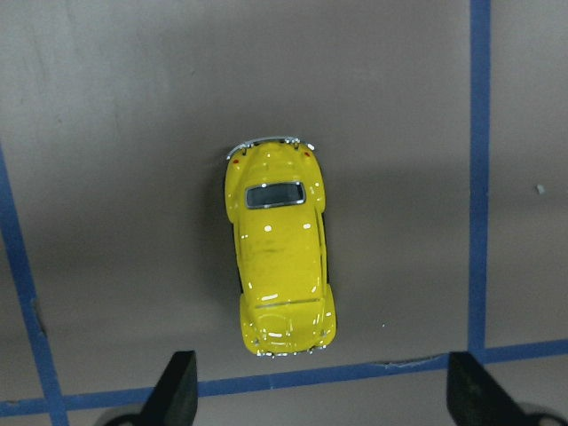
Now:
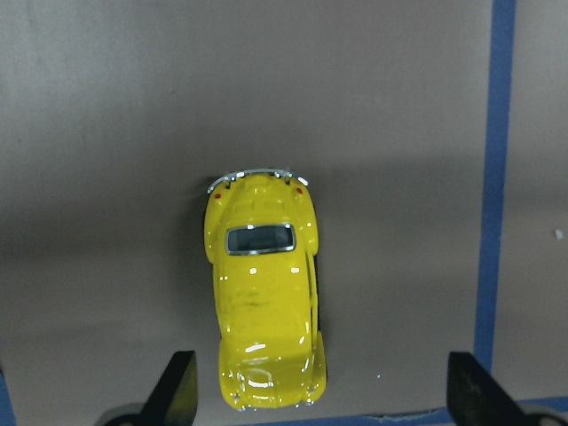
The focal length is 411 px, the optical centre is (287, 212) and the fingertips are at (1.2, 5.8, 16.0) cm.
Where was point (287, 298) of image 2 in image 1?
[300, 245]
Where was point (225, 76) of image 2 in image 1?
[239, 57]
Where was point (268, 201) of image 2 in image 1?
[280, 164]
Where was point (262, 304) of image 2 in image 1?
[278, 250]
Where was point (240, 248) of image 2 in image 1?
[258, 203]
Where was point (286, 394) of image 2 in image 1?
[299, 337]
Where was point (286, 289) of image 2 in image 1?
[298, 237]
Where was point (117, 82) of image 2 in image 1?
[145, 65]
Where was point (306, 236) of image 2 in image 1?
[315, 195]
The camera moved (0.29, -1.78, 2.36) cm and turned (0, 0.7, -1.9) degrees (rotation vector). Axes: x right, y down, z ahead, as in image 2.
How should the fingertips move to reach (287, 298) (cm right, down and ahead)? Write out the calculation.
Same point in image 1: (300, 245)
Lens distortion: small
Corrected for the turn = (300, 245) rotated by (0, -0.7, 1.9) degrees = (294, 245)
Parallax in y = 245 − 298 = -53 px
Pixels from centre = 245 − 212 = 33 px
Depth = (focal length × move down − pixels from centre × move ahead) ÷ parallax = (411 × (-1.78) − 33 × 2.36) ÷ (-53) = (-731.58 − 77.88) ÷ (-53) = -809.46 ÷ (-53) = 15.3 cm
Right of the camera = (x − centre x) × depth ÷ focal length = (287 − 287) × 15.3 ÷ 411 = 0.0 cm
Down from the camera = (y − centre y) × depth ÷ focal length = (298 − 212) × 15.3 ÷ 411 = 3.2 cm
From the fingertips = (right, down, depth) − fingertips = (0.0, 3.2, 15.3) − (1.2, 5.8, 16.0) = (-1.2, -2.6, -0.7) cm
Would the fingertips close on that exact spot? no
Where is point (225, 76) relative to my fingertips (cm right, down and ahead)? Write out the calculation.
Same point in image 1: (239, 57)
Lens distortion: small
Corrected for the turn = (239, 57) rotated by (0, -0.7, 1.9) degrees = (239, 55)
Parallax in y = 55 − 76 = -21 px
Pixels from centre = 55 − 212 = -157 px
Depth = (focal length × move down − pixels from centre × move ahead) ÷ parallax = (411 × (-1.78) − (-157) × 2.36) ÷ (-21) = (-731.58 − (-370.52)) ÷ (-21) = -361.06 ÷ (-21) = 17.2 cm
Right of the camera = (x − centre x) × depth ÷ focal length = (225 − 287) × 17.2 ÷ 411 = -2.6 cm
Down from the camera = (y − centre y) × depth ÷ focal length = (76 − 212) × 17.2 ÷ 411 = -5.7 cm
From the fingertips = (right, down, depth) − fingertips = (-2.6, -5.7, 17.2) − (1.2, 5.8, 16.0) = (-3.8, -11.5, 1.2) cm
Would the fingertips close on that exact spot? no
